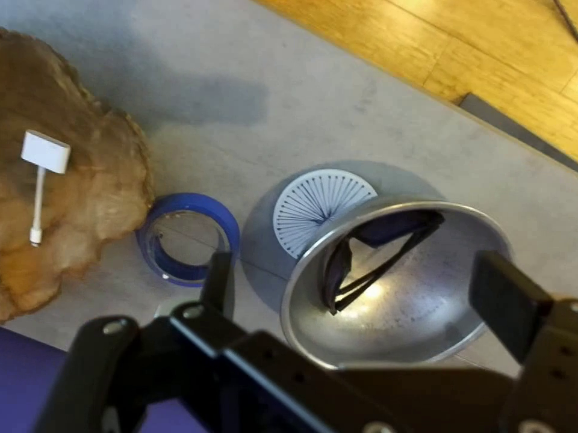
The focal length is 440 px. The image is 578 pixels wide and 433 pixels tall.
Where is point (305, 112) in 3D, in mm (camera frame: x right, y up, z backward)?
(14, 90, -383)

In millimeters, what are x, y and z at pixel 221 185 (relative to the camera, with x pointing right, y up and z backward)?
(-64, 29, -416)

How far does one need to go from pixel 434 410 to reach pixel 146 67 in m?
0.358

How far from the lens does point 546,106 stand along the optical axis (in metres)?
1.168

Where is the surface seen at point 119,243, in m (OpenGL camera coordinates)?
(-0.176, -0.029, -0.452)

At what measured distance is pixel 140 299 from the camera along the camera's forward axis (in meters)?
0.485

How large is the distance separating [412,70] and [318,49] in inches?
33.50

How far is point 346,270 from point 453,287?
0.113 meters

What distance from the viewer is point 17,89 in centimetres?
35.4

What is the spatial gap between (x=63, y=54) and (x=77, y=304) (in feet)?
0.893

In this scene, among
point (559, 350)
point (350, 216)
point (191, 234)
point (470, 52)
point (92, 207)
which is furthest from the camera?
point (470, 52)

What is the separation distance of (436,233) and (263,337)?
1.136 ft

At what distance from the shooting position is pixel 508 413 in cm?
7.5

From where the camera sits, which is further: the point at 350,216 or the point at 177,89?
the point at 177,89

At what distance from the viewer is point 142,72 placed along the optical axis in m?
0.370

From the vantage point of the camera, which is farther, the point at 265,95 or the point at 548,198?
the point at 548,198

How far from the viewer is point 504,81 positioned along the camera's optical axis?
113.9 cm

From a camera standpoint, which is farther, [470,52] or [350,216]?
[470,52]

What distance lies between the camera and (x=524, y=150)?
1.295ft

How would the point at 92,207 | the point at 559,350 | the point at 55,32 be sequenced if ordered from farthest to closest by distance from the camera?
the point at 92,207 > the point at 55,32 > the point at 559,350

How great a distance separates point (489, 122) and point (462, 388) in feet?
3.317

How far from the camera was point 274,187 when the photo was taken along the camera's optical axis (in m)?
0.416

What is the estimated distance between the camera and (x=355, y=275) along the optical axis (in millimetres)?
452
